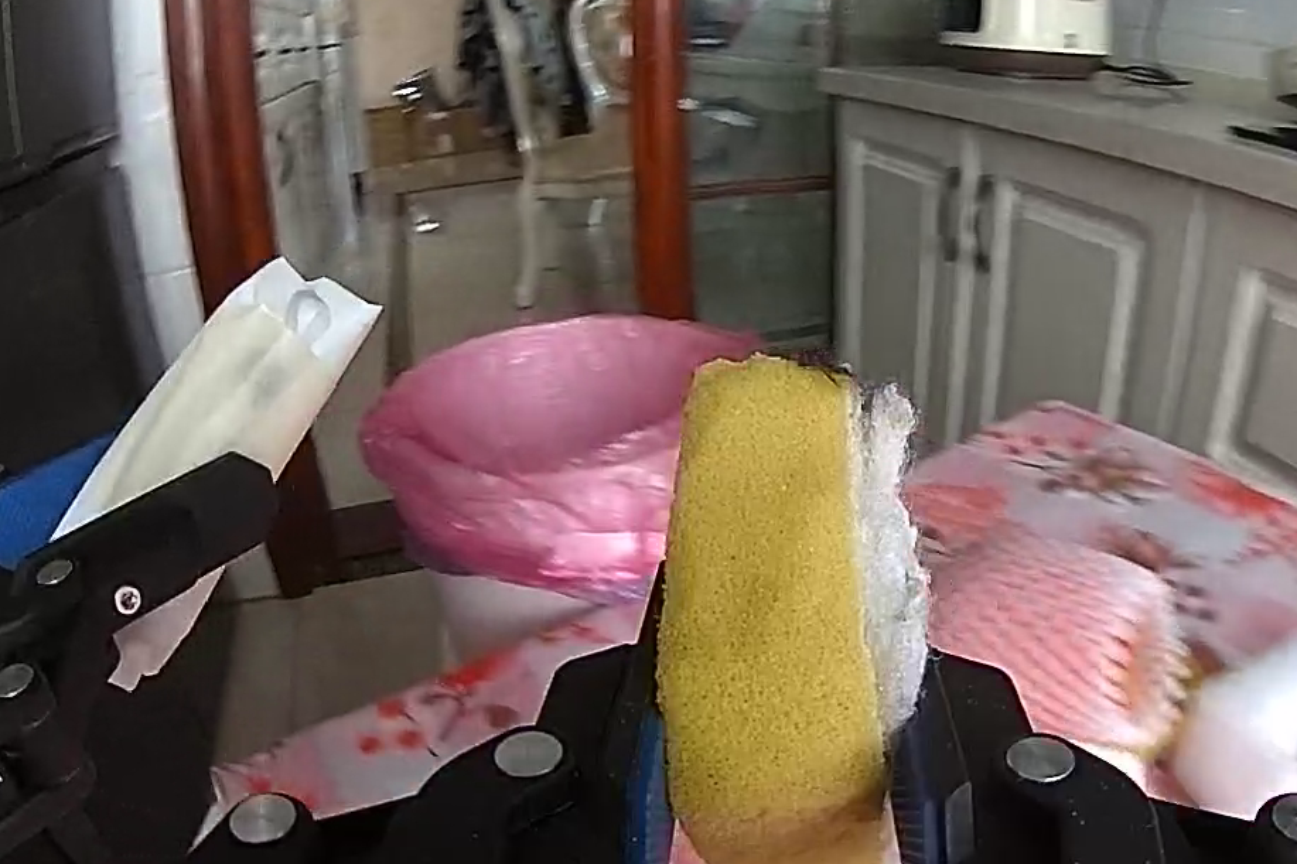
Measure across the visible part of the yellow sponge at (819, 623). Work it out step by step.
Actual span ~ 2.9 cm
Opposite edges: (663, 605), (923, 636)
Span in pixels = sqrt((923 - 663)**2 + (636 - 605)**2) = 262 px
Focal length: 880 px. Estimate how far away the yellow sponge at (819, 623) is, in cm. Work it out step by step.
Depth = focal length * actual span / span in pixels = 880 * 2.9 / 262 = 9.7 cm
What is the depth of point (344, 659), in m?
1.216
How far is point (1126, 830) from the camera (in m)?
0.065
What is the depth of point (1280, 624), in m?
0.406
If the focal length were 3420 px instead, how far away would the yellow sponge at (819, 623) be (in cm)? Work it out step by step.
Depth = focal length * actual span / span in pixels = 3420 * 2.9 / 262 = 37.9 cm
